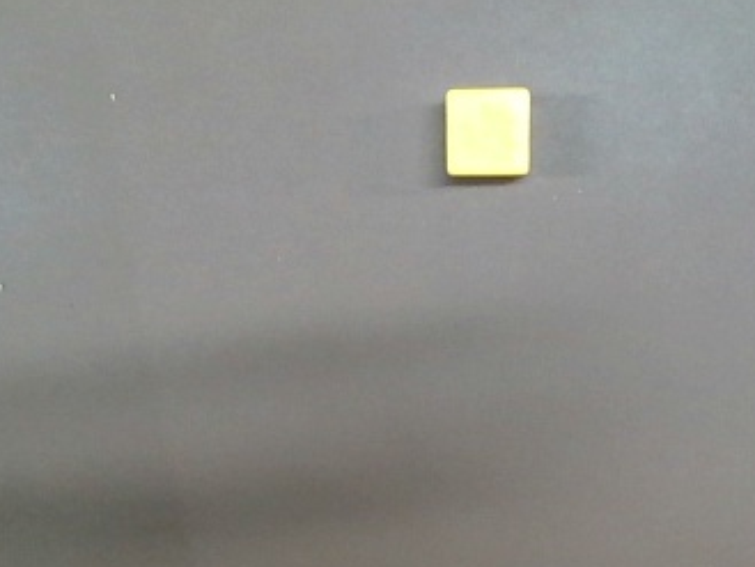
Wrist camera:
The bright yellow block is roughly 5.0 cm across.
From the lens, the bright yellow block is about 53.3 cm away.
